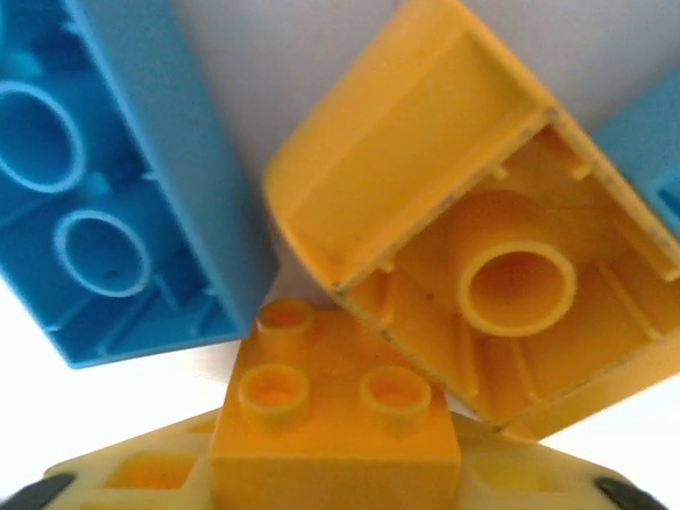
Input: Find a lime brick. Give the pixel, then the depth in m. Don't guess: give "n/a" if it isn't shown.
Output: n/a
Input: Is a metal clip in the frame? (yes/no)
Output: No
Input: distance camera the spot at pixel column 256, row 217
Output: ~0.070m
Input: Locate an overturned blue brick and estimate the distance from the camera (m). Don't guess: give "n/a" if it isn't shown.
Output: column 86, row 160, 0.053m
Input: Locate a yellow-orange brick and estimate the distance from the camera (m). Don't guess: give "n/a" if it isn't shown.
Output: column 337, row 433, 0.061m
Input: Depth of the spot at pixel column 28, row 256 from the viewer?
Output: ~0.062m
